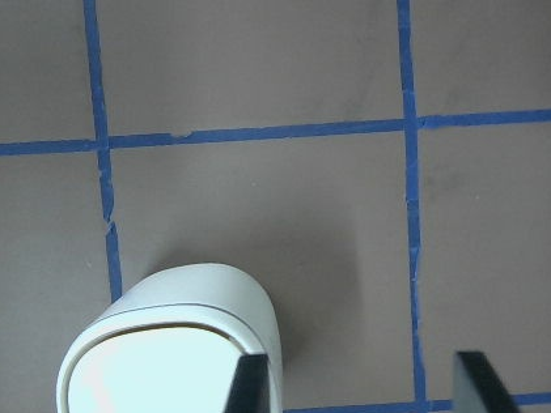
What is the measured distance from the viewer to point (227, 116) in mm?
450

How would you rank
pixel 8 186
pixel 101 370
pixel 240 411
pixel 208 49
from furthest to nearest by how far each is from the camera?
pixel 8 186
pixel 208 49
pixel 101 370
pixel 240 411

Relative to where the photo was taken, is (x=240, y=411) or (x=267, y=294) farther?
(x=267, y=294)

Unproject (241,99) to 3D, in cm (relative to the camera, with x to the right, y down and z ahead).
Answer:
(-2.5, -7.9, 44.7)

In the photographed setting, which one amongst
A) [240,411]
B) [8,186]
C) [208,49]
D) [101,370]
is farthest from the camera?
[8,186]

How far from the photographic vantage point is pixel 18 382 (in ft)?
1.666

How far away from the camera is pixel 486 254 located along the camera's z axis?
1.528 ft

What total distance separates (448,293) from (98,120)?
11.74 inches

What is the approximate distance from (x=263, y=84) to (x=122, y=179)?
12.9 centimetres

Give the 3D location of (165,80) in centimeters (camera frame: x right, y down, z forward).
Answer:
(-8.1, -9.3, 44.6)

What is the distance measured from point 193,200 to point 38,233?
0.121m

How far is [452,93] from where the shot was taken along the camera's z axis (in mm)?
439

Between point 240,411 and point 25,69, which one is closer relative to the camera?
point 240,411

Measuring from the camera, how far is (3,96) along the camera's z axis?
454 mm

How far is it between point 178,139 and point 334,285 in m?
0.164

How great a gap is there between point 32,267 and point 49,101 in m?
0.129

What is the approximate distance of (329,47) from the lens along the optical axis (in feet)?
1.428

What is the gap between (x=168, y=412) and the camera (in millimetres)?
362

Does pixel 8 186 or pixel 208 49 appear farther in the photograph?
pixel 8 186

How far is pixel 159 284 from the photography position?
40.7cm

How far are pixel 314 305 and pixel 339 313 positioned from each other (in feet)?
0.068

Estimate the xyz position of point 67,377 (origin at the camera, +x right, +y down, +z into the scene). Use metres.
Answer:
(-0.119, 0.098, 0.365)

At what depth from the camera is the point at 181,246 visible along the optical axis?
47.5 centimetres
